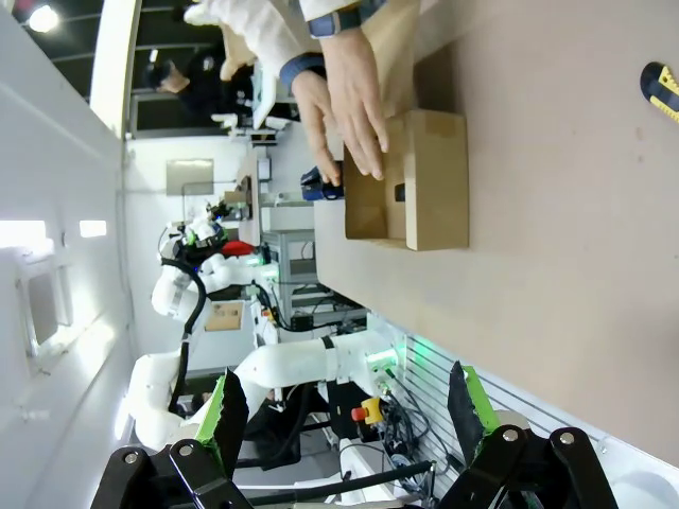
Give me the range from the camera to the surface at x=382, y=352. 995 mm.
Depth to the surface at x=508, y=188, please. About 422 mm from the camera.
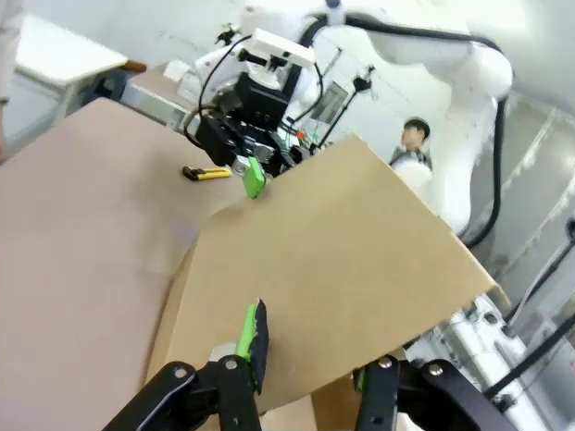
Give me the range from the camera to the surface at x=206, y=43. 2587 mm.
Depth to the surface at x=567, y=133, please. About 2162 mm from the camera.
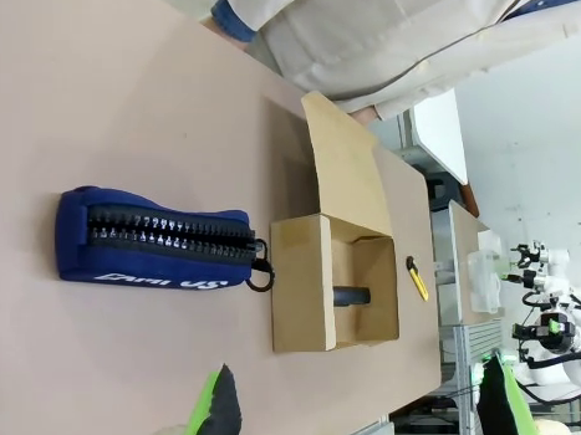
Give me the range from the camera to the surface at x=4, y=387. 307 mm.
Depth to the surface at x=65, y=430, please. About 342 mm from the camera.
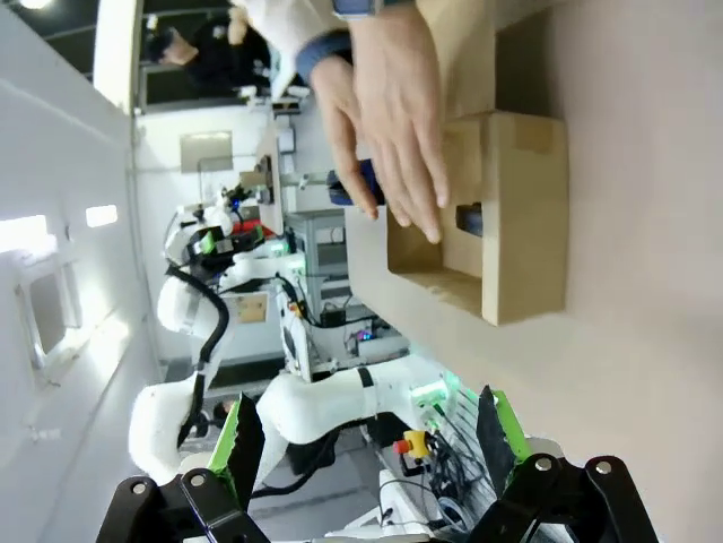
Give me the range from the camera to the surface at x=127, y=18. 4582 mm.
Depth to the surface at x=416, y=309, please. About 700 mm from the camera.
